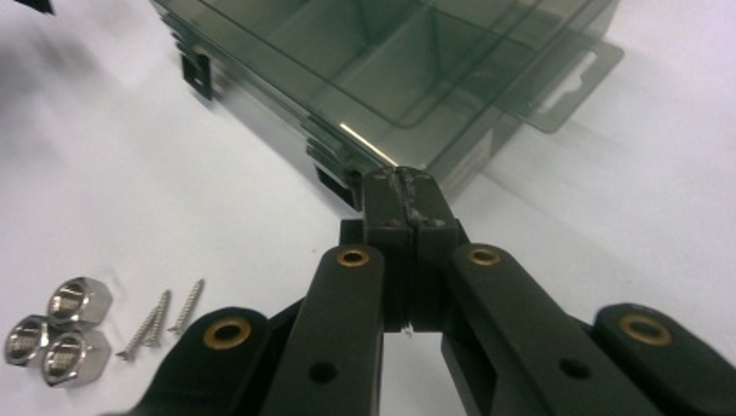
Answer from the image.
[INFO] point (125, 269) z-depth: 18 centimeters
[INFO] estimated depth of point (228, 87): 22 centimeters
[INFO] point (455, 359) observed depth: 8 centimeters
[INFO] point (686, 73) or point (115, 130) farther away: point (115, 130)
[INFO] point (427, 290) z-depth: 8 centimeters
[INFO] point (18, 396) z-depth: 16 centimeters
